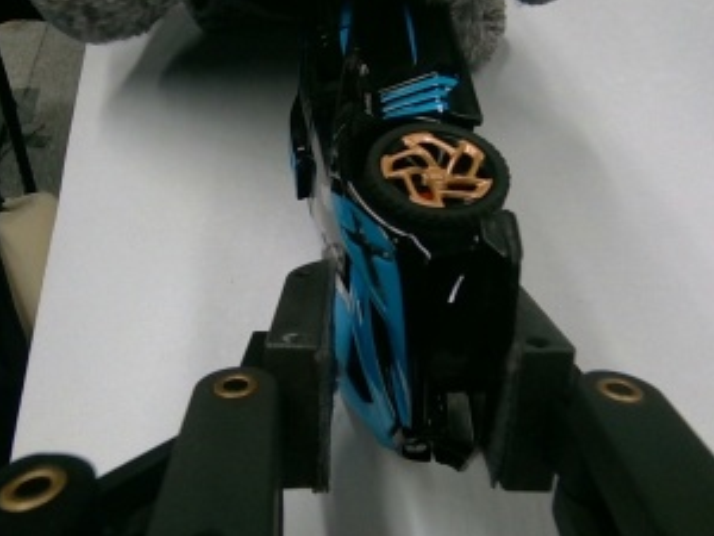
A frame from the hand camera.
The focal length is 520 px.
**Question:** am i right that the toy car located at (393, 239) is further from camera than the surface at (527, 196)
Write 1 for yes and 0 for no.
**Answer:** 0

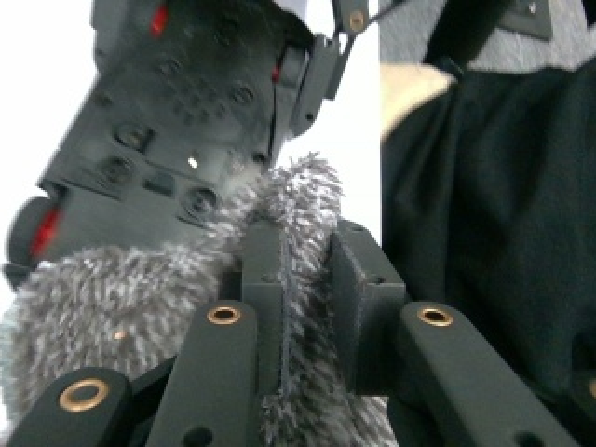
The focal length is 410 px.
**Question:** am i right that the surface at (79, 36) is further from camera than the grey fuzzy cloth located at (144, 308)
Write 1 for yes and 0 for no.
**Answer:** 1

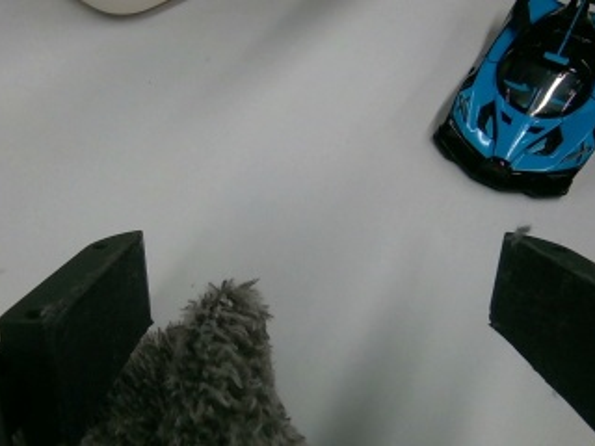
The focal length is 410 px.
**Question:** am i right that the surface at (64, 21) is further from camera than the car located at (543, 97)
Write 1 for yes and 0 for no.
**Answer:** 1

